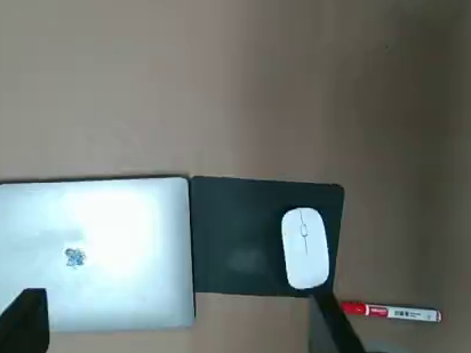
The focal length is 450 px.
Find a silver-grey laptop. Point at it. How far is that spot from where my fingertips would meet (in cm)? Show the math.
Where the fingertips would meet: pixel (181, 296), depth ≈ 15.6 cm
Silver-grey laptop: pixel (105, 243), depth ≈ 58.9 cm
Forward = object depth − fingertip depth = 58.9 − 15.6 = 43.3 cm
Right of the fingertips ≈ -12.4 cm
Down from the fingertips ≈ 7.1 cm
Straight-line distance = √(forward² + right² + down²) = √(43.3² + (-12.4)² + 7.1²) = 45.6 cm
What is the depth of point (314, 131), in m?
0.583
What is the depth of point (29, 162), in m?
0.581
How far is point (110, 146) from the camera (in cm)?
58.0
